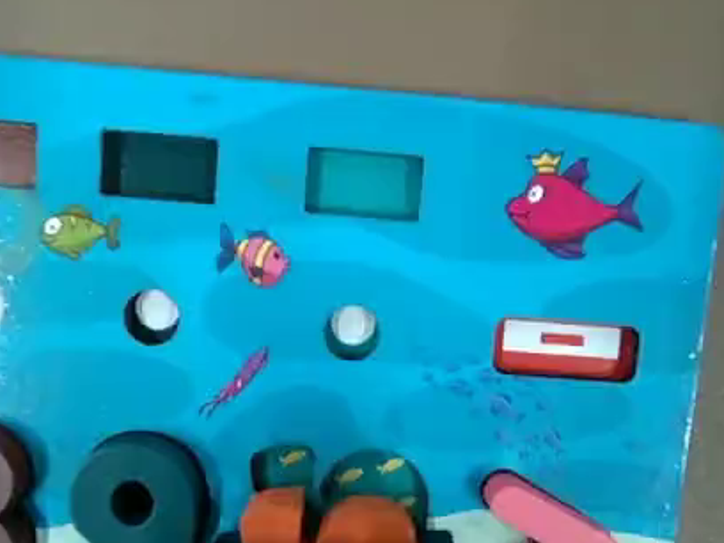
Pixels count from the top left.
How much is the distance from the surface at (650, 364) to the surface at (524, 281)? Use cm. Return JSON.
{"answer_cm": 3.6}
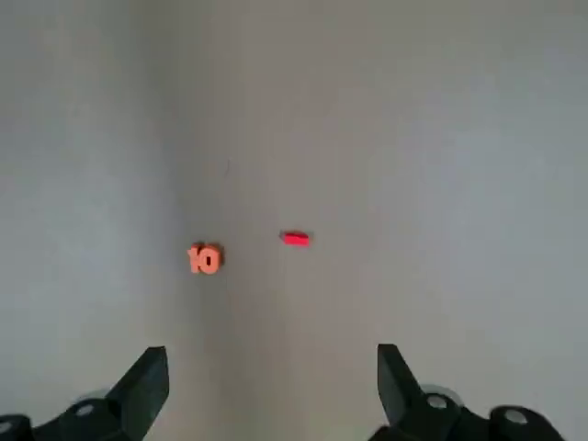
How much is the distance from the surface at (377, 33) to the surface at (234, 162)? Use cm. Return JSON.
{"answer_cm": 21.9}
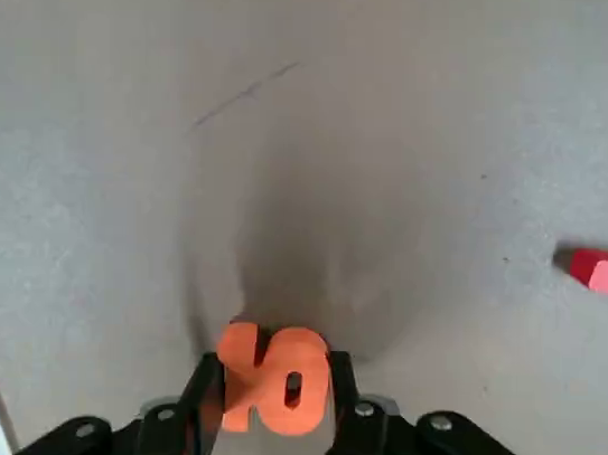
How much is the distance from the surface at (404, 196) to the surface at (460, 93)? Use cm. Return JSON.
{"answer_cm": 3.8}
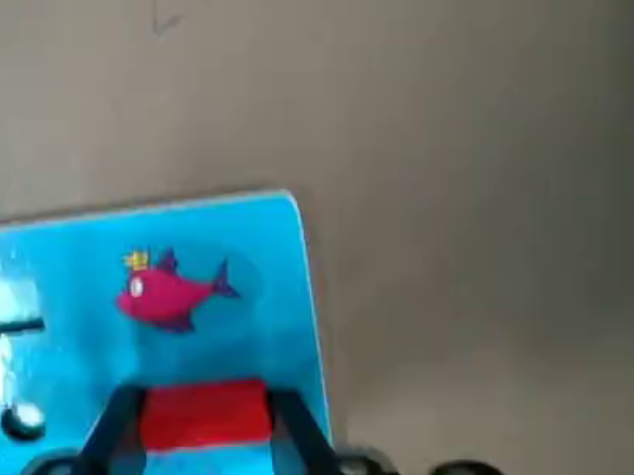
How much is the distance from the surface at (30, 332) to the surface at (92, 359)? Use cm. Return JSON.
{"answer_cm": 1.7}
